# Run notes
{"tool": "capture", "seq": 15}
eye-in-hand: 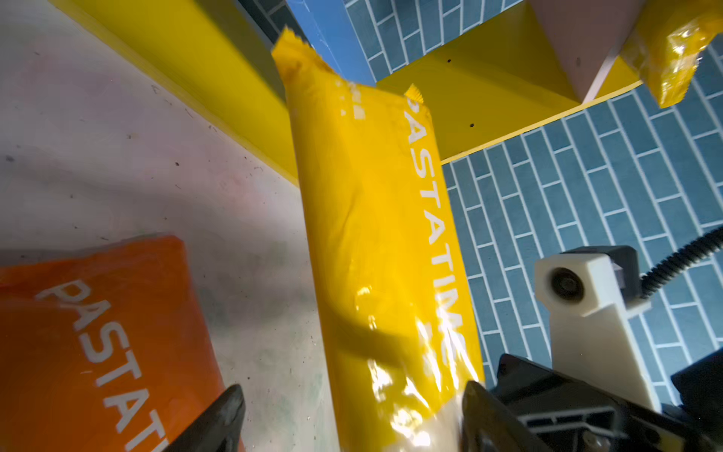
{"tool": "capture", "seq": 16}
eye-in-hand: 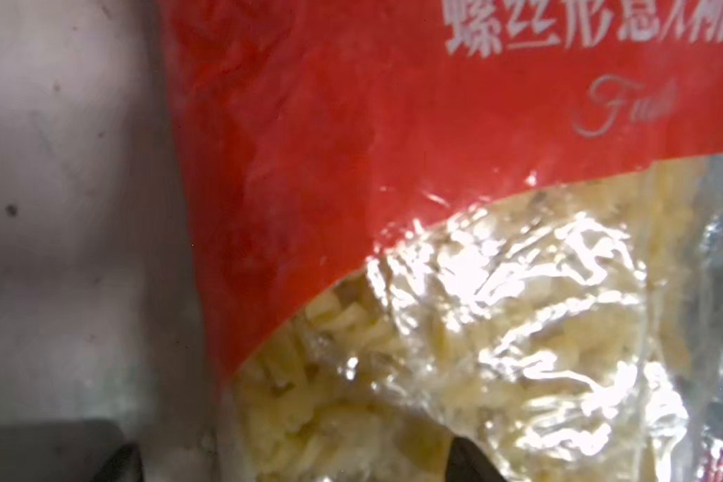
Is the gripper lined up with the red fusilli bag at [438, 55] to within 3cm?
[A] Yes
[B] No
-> [B]
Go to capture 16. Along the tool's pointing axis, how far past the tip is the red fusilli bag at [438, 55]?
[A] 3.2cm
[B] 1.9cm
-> [B]
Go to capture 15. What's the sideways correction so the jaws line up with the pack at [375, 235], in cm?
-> 1.0cm right
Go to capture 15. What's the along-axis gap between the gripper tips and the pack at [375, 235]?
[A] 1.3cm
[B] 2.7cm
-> [B]
